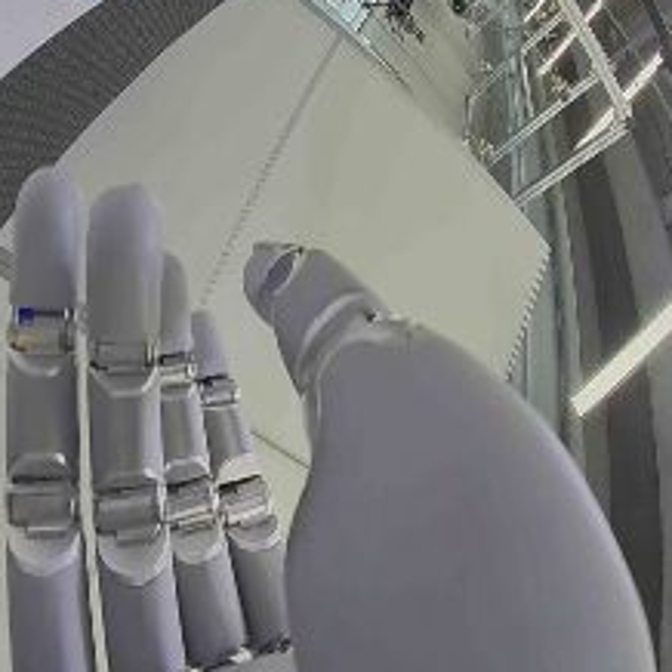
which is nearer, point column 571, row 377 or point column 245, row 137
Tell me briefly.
Point column 245, row 137 is the nearer one.
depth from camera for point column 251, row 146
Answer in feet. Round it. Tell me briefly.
Somewhere near 4 ft.
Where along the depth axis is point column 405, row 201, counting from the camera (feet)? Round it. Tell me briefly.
Roughly 4 ft from the viewpoint.
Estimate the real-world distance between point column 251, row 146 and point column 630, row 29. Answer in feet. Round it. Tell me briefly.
They're about 12 ft apart.
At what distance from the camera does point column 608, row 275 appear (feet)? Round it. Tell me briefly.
The depth is 8 ft.
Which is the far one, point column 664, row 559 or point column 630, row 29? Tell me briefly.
My answer is point column 630, row 29.
